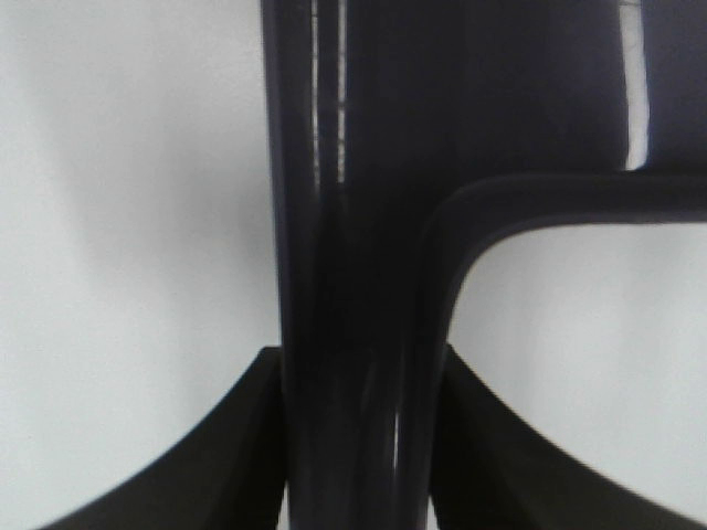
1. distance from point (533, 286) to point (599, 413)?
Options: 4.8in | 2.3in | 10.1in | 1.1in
2.3in
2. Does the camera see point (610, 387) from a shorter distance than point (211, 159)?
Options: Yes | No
No
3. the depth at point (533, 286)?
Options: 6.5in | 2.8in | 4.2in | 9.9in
6.5in
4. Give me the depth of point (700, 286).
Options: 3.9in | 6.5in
6.5in
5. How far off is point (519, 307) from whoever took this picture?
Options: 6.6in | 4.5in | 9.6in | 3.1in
6.6in
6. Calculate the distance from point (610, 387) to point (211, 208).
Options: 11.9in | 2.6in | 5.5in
5.5in
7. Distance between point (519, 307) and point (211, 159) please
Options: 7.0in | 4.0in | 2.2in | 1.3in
4.0in
